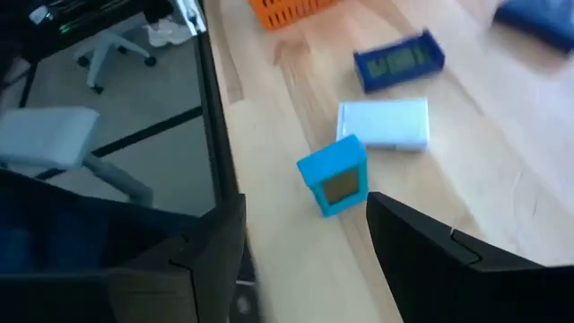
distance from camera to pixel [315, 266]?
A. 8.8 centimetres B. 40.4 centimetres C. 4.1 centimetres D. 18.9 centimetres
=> D. 18.9 centimetres
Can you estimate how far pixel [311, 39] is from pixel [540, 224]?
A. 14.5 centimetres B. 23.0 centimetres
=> B. 23.0 centimetres
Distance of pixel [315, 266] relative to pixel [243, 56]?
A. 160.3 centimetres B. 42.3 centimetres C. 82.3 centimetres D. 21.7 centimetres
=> D. 21.7 centimetres
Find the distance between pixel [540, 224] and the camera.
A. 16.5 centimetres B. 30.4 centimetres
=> A. 16.5 centimetres
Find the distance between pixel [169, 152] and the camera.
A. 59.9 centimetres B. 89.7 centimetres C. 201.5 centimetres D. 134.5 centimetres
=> D. 134.5 centimetres
